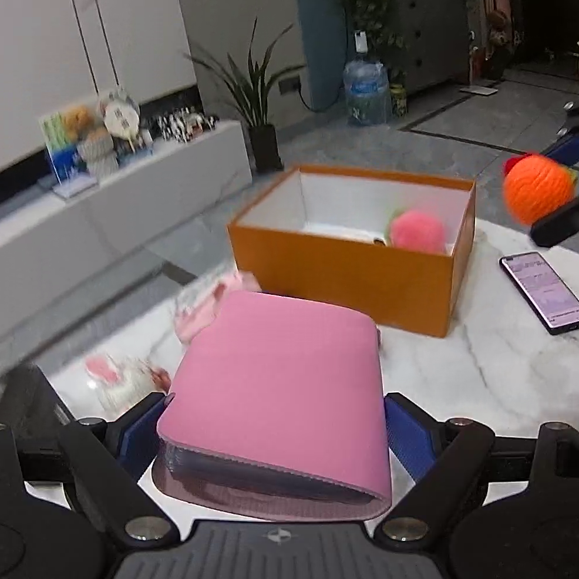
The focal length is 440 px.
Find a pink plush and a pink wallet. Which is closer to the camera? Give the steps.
Pink plush: pixel (417, 231), depth ≈ 61.0 cm
Pink wallet: pixel (274, 427), depth ≈ 12.8 cm
Comparison: 12.8 < 61.0
Closer to the camera: pink wallet
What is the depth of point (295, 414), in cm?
13.2
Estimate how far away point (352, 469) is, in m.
0.12
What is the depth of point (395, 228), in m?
0.63
